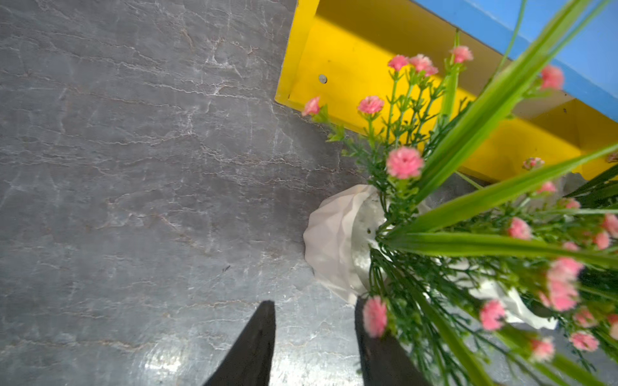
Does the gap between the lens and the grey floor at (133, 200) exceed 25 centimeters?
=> No.
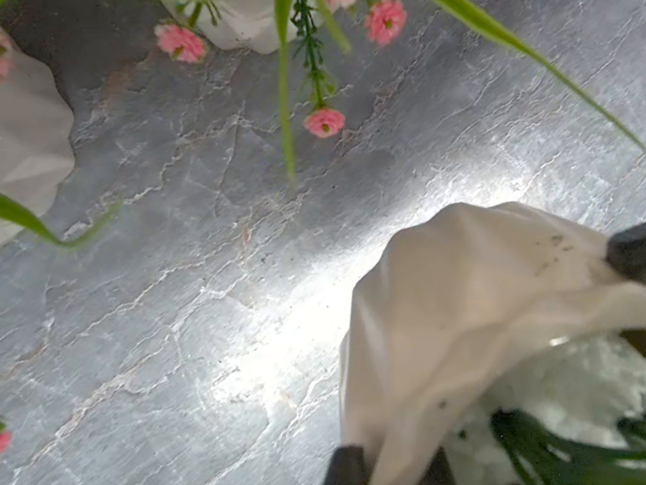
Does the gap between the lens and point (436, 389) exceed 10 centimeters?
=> No.
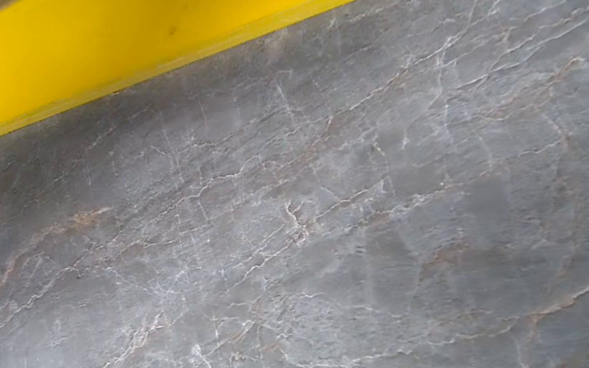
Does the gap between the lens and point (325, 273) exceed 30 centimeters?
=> No.
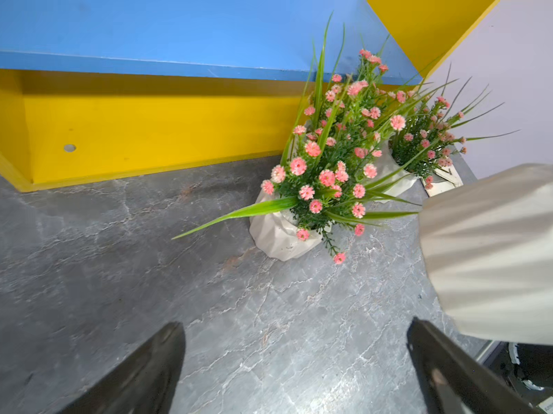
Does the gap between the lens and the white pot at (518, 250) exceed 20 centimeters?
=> No.
